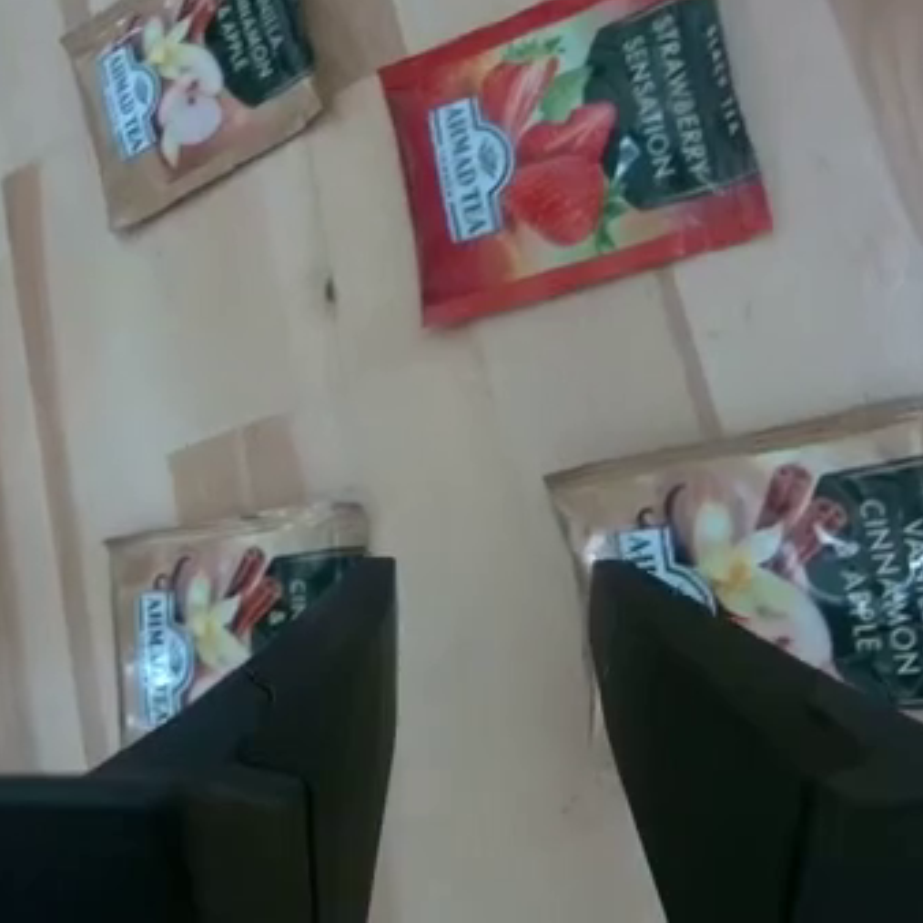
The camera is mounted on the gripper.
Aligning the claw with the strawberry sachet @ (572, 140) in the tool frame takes 0.024 metres to the right and 0.048 metres up.
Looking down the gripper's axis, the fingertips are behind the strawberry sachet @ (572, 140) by 0.105 metres.
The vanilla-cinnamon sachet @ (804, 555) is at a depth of 0.163 metres.
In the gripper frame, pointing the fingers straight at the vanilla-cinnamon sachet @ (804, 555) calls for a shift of 0.062 metres to the right and 0.022 metres down.
